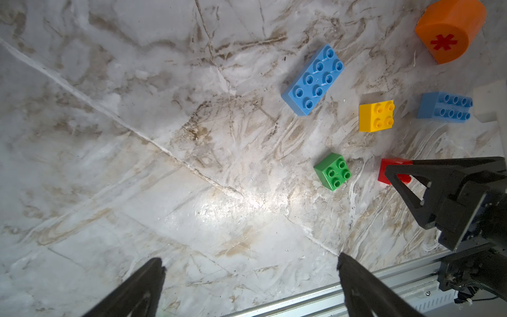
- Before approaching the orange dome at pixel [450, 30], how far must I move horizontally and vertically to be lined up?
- 225 millimetres to the right and 124 millimetres up, roughly.
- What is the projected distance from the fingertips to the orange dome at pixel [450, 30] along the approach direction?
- About 180 millimetres.
